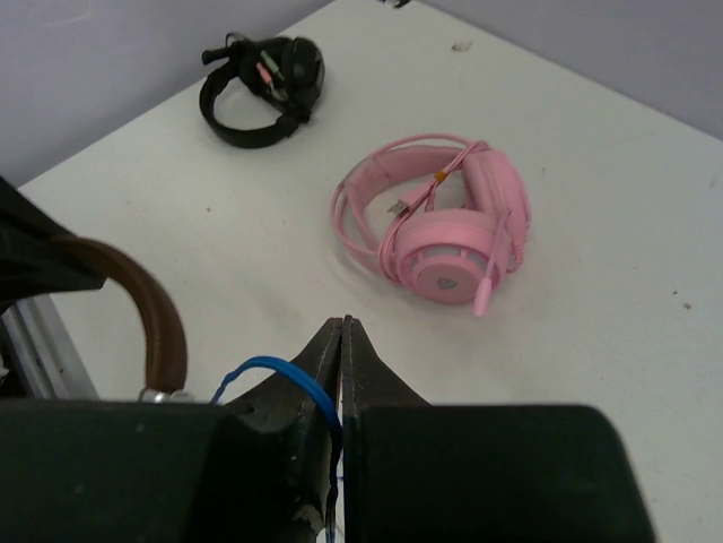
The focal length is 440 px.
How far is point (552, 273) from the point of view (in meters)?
0.45

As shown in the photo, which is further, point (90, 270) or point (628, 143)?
point (628, 143)

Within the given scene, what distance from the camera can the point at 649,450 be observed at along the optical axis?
35.4 cm

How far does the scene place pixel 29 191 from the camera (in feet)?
2.02

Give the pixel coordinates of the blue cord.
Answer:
(296, 379)

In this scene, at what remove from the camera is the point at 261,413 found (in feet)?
0.23

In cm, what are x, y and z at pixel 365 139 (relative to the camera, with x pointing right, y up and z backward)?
(0.5, 18.1, -57.9)

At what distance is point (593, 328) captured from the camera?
0.41m

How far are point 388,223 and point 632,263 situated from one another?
0.26 m

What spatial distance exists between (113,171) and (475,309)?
54.5 cm

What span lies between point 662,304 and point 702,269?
5.9 cm

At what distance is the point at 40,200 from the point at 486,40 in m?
0.68

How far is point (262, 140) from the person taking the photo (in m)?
0.58

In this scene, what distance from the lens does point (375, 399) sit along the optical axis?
8.1 centimetres

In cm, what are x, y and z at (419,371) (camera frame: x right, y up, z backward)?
(5.4, -8.7, -41.3)

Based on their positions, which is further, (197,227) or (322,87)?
(322,87)

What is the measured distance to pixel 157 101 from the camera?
2.317 ft

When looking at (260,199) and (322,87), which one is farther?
(322,87)
